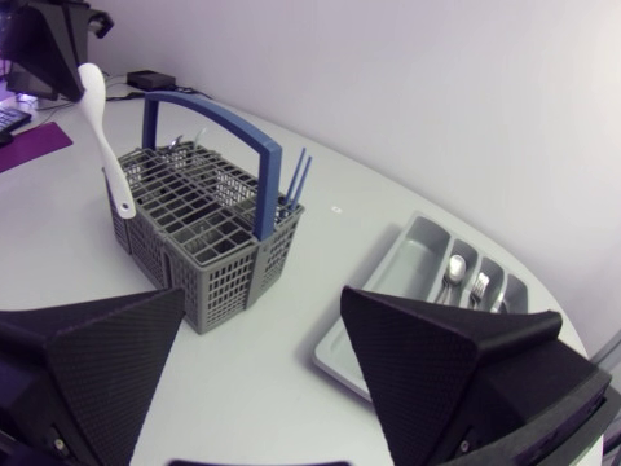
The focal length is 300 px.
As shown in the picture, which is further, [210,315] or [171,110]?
[171,110]

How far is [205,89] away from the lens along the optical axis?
970 mm

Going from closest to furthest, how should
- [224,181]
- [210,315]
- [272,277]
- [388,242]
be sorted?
[210,315], [224,181], [272,277], [388,242]

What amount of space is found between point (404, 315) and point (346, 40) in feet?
2.553

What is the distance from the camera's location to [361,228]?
0.543 m

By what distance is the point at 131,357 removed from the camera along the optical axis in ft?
0.204

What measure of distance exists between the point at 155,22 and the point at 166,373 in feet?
4.529

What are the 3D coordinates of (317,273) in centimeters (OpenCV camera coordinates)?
(1.1, 5.9, 42.5)

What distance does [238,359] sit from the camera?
11.48 inches

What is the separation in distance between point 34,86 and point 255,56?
0.832m

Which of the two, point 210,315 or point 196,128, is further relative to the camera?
point 196,128

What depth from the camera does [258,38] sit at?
76.3 cm

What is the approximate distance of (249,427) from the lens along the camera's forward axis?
236mm

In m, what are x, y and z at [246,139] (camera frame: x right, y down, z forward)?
(-0.051, -0.076, 0.227)

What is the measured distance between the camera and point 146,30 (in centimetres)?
97.7

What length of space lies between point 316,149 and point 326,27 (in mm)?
347

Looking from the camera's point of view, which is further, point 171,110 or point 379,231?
point 171,110

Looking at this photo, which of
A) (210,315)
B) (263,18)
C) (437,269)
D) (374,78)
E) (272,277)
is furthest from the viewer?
(263,18)

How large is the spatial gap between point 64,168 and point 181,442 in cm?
57.8

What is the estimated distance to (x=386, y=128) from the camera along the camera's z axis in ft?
2.337

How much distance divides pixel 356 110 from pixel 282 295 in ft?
1.846

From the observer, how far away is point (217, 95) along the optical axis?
37.40 inches

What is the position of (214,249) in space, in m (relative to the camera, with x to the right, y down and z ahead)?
(-0.084, 0.015, 0.249)
